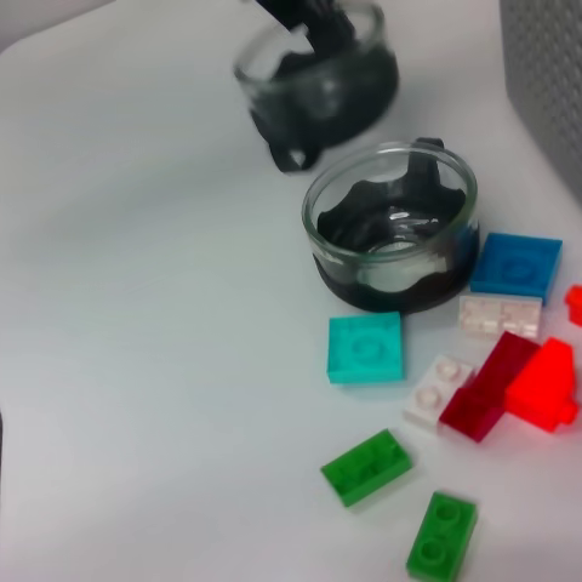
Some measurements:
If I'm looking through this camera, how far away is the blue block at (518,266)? ~325 mm
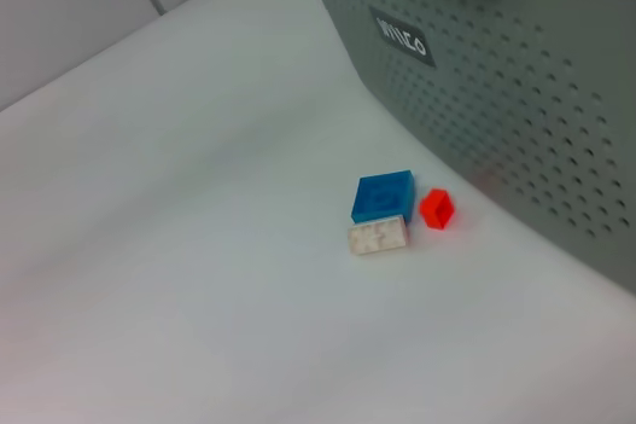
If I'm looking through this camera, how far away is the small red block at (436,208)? ~382 mm
